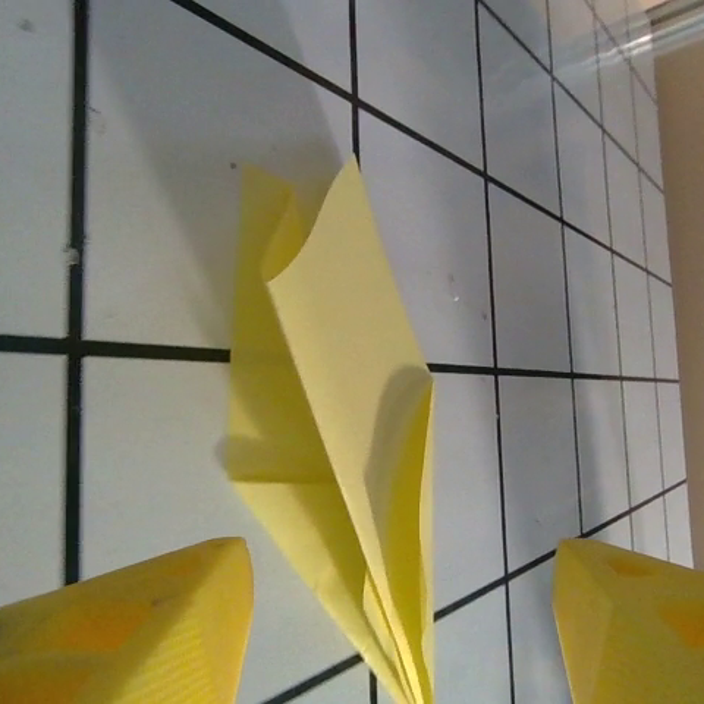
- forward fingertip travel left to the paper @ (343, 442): 3.7 inches
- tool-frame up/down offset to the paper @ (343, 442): 1.6 inches down
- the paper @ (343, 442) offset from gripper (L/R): 0.7 inches left
